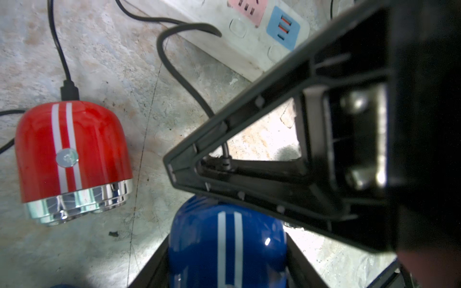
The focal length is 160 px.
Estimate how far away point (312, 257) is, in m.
0.188
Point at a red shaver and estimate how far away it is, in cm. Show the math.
Location: (74, 166)
Endpoints: (59, 102), (82, 214)
Apparent size = √((82 − 59)² + (214 − 102)²) = 114 px
Physical size ≈ 6.6 cm
Distance from the camera = focal length × physical size / apparent size = 160 × 6.6 / 114 = 9.3 cm
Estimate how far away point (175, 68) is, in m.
0.152
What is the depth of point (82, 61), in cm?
12.8
